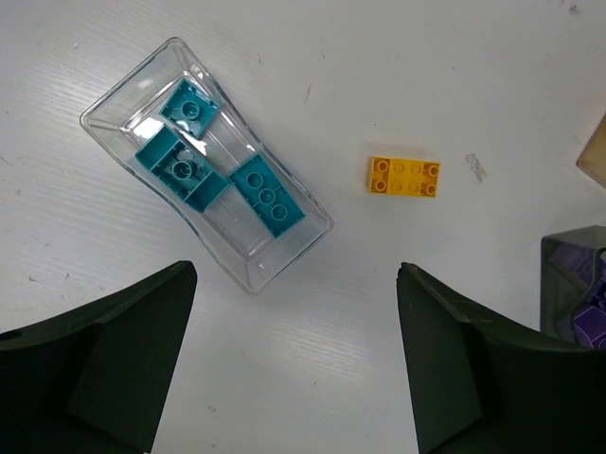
Q1. To slide the dark grey container at (568,255) away from the centre of the photo, which side of it should you push on, right or left?
A1. Left

Q2. With the gripper at the image centre, which of its sides is more likely to bump the dark grey container at (568,255), left or right?
A2. Right

Q3. Pulling the loose yellow lego at (405,175) to centre it in the picture: is the trailing edge its left or right side?
A3. Right

